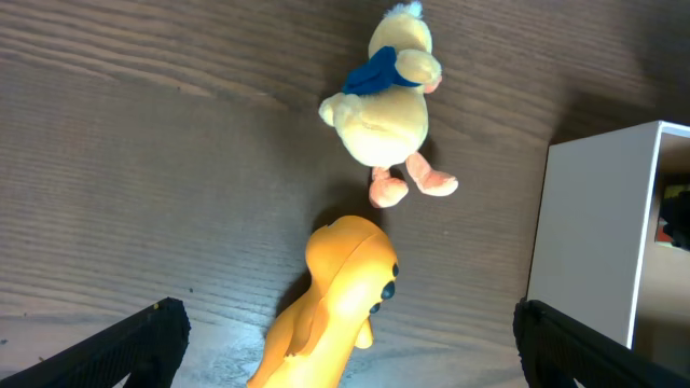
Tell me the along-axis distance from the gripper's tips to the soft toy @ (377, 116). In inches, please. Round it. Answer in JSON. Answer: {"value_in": 6}
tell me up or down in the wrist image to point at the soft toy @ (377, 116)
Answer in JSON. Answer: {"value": "up"}
